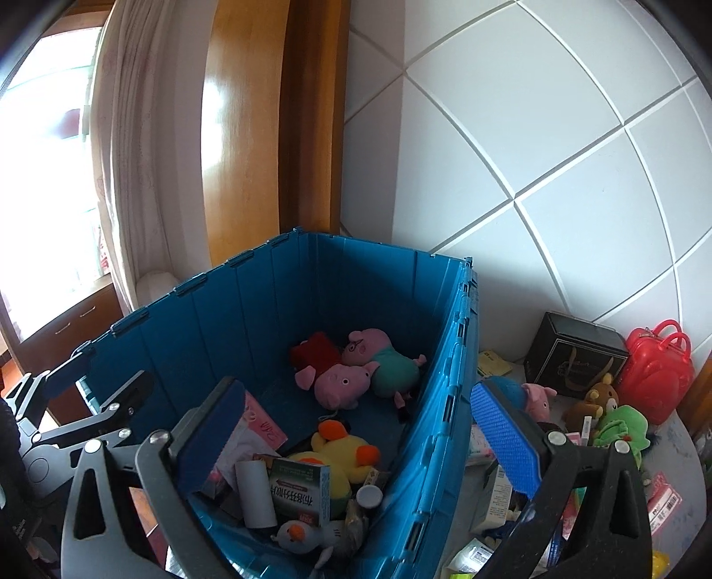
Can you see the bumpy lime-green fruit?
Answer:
no
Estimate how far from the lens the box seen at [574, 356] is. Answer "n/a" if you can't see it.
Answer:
50.4 cm
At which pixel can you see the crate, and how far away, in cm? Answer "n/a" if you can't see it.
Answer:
[223, 312], 43.3 cm
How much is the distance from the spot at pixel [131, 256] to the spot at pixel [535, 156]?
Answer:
152.4 cm
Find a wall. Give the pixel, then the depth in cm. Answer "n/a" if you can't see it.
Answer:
[534, 156], 47.4 cm
